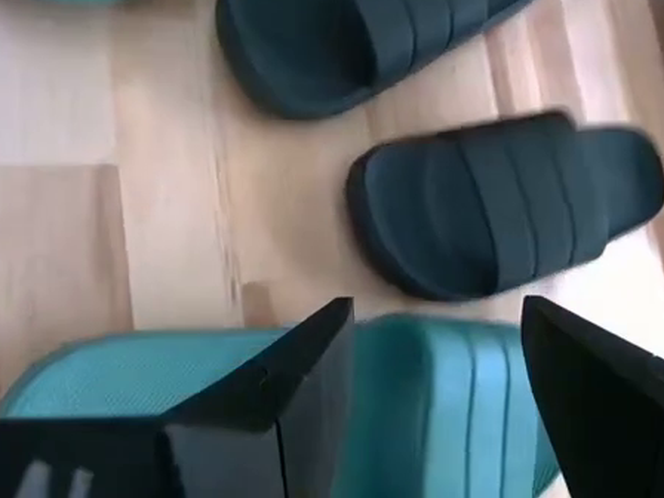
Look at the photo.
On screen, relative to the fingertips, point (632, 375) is lower.
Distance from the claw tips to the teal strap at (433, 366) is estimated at 0.082 m.
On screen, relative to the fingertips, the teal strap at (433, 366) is lower.
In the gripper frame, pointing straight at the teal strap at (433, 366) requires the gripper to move down.
